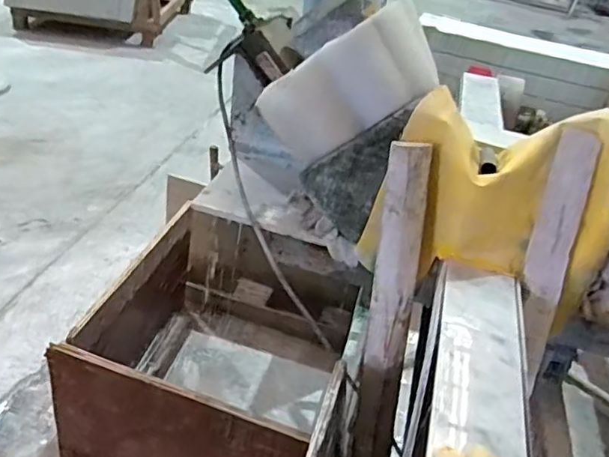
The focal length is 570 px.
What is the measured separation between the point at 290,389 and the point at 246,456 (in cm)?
54.5

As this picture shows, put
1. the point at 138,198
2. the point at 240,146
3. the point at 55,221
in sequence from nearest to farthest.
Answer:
the point at 240,146
the point at 55,221
the point at 138,198

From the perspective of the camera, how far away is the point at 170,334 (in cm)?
163.4

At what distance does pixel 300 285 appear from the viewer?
1.784 m

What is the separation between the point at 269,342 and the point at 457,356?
1.089m

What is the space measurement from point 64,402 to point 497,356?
0.867 metres

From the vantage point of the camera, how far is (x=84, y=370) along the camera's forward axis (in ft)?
3.597

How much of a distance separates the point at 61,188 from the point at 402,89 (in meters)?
1.795

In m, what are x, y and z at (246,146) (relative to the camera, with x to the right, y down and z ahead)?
(-0.131, -0.183, 1.257)

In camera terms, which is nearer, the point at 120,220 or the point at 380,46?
the point at 380,46

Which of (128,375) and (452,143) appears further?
(128,375)

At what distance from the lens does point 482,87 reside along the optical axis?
66.83 inches

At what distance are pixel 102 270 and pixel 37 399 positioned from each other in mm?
552

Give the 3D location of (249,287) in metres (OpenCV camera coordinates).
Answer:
(-0.183, 0.193, 1.847)

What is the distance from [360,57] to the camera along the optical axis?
0.884 metres

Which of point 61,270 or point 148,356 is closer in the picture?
point 148,356

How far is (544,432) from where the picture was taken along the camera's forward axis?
1029mm

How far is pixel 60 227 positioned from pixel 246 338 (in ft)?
2.875

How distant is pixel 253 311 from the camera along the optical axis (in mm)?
1787

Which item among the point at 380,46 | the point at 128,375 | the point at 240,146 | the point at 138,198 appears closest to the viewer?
the point at 380,46

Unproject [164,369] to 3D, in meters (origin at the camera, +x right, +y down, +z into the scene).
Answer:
(-0.395, 0.398, 1.571)

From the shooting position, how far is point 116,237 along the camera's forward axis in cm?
208.3

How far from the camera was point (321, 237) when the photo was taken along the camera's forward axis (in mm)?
1030
